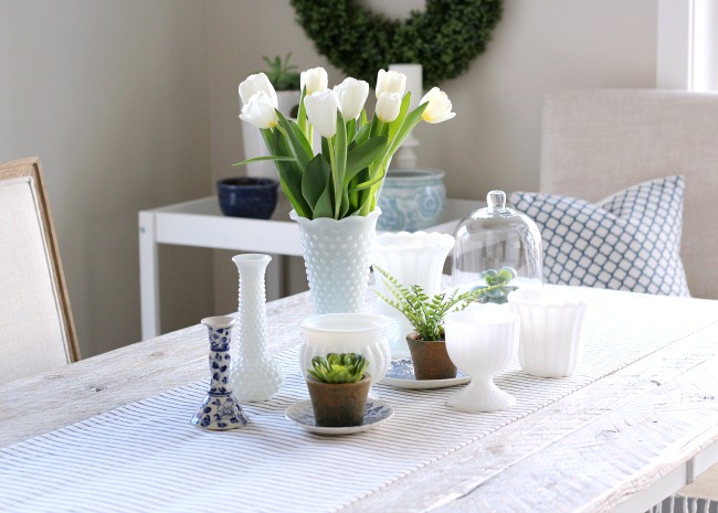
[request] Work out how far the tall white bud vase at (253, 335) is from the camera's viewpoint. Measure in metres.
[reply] 2.567
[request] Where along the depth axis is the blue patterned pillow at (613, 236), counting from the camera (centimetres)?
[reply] 385.9
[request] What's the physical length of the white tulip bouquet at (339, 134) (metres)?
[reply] 0.343
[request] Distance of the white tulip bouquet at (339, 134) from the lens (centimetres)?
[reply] 260.0
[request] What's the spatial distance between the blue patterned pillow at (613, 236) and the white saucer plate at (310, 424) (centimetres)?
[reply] 159.2
